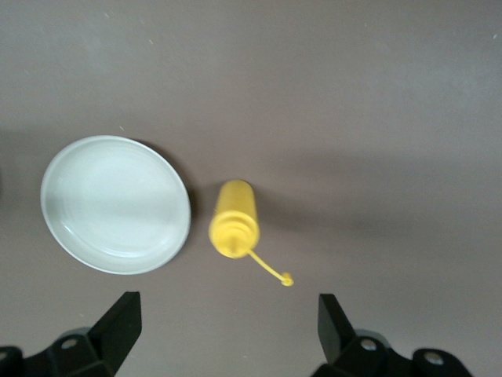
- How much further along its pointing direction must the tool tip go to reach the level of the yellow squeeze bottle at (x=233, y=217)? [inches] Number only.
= 5.4
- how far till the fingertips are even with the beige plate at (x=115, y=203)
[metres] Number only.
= 0.267
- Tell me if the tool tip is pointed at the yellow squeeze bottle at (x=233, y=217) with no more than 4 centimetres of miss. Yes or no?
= yes
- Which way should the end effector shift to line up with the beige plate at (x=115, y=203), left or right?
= left
